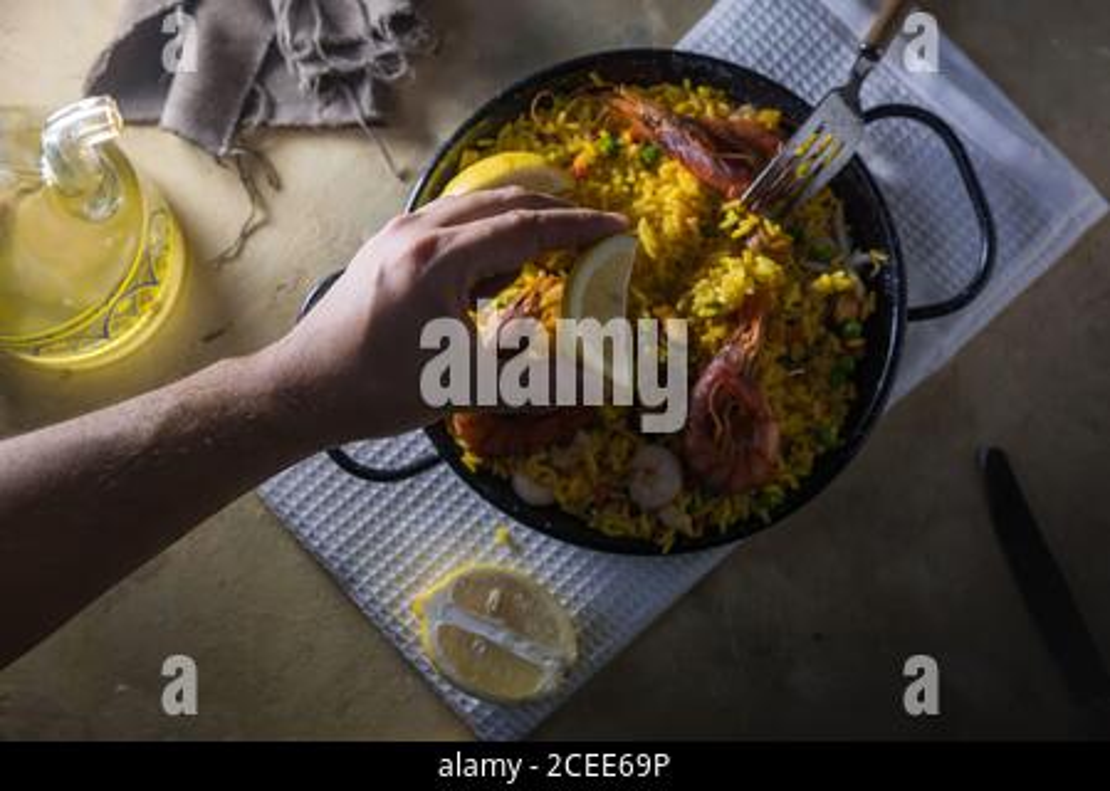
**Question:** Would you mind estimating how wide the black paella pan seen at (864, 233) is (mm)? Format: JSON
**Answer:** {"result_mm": 198}

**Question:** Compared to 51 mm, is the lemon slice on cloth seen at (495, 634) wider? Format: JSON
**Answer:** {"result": true}

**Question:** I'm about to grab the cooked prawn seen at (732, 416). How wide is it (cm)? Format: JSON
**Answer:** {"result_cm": 3.3}

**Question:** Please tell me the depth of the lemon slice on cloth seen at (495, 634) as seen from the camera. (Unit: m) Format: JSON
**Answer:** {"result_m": 0.765}

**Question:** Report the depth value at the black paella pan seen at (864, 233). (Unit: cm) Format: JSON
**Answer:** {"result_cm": 75.1}

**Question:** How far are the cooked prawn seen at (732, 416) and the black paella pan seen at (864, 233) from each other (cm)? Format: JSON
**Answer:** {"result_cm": 9.7}

